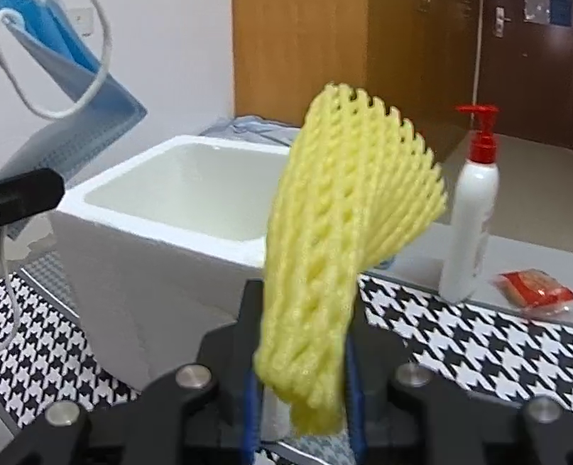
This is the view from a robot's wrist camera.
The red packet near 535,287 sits 0.399 metres from the camera.
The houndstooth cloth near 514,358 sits 0.349 metres from the camera.
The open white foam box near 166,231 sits 0.240 metres from the camera.
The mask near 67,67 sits 0.149 metres from the camera.
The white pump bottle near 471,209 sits 0.376 metres from the camera.
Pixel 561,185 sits 2.507 metres from the camera.
